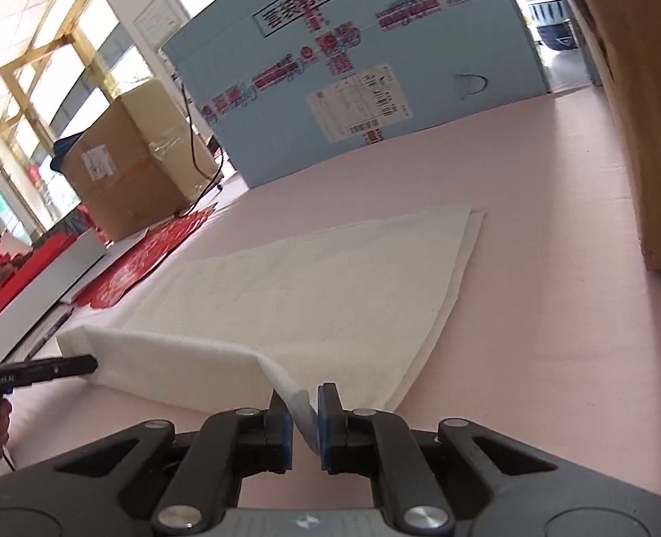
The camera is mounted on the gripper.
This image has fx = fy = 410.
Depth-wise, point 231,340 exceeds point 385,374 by 9.8 cm.
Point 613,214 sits 19.6 cm from the camera.
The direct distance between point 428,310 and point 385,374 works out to 4.4 cm.
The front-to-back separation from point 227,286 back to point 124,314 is 9.4 cm.
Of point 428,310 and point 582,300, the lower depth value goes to point 582,300.
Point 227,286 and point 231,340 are 9.6 cm apart.
